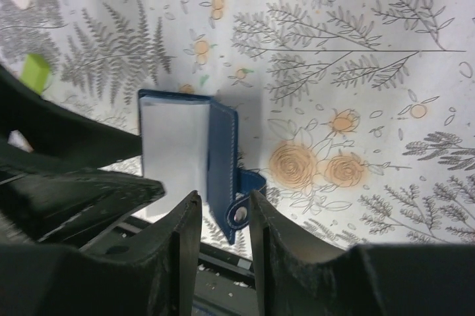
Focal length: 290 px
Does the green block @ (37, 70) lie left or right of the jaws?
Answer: left
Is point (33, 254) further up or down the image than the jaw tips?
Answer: down
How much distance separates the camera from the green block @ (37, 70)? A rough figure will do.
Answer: roughly 0.32 metres
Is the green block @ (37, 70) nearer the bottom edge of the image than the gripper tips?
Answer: no
